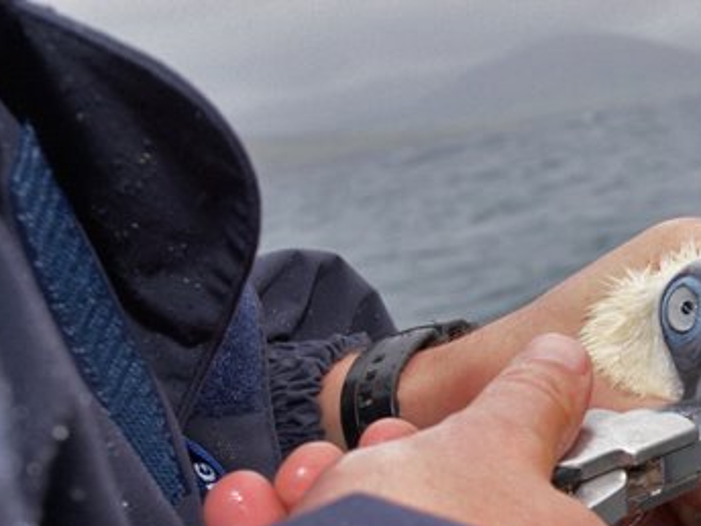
estimated depth of the watch	0.85 m
estimated depth of the pliers located at column 651, row 453	0.62 m
estimated depth of the spot at column 274, row 272	0.93 m
estimated depth of the spot at column 149, row 259	0.57 m
